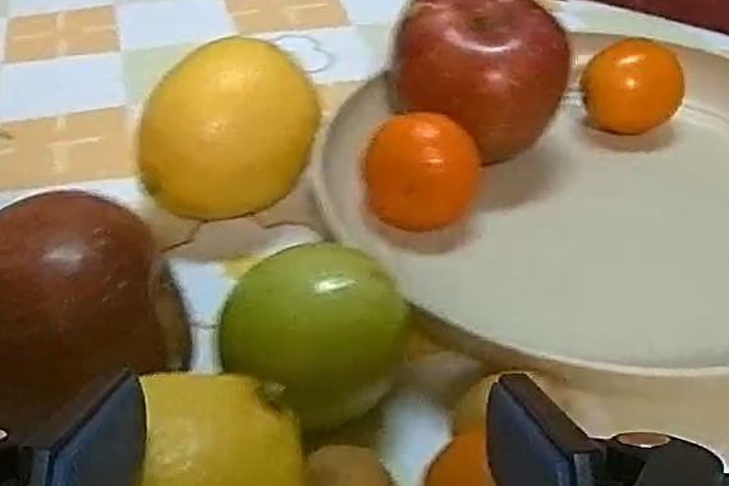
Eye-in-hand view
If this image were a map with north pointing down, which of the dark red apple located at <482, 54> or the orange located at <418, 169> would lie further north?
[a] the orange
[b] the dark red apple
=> [a] the orange
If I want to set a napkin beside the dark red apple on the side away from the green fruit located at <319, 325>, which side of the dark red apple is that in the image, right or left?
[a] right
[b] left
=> [a] right
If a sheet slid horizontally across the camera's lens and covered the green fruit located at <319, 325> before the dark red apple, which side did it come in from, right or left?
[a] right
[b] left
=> [b] left
